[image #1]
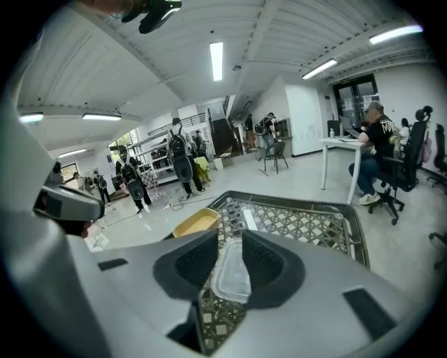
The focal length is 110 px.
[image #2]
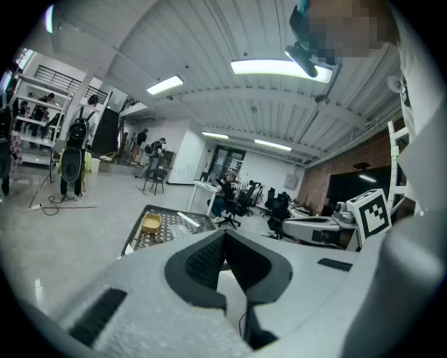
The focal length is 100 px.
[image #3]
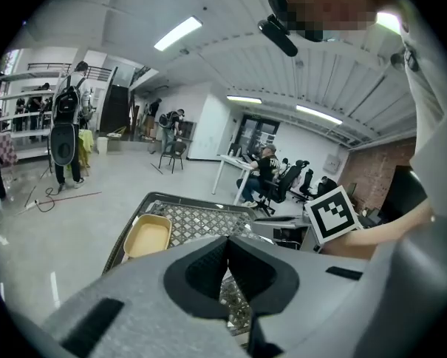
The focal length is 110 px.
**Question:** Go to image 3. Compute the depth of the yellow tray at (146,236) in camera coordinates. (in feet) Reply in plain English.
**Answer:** It's 1.0 ft away.

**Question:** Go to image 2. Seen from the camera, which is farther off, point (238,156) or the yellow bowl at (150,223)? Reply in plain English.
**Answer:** Point (238,156), I'd say.

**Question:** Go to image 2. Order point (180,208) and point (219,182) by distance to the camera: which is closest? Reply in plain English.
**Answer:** Pretty sure it's point (180,208).

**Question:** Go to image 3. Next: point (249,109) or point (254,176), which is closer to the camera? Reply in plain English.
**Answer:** The closer one is point (254,176).

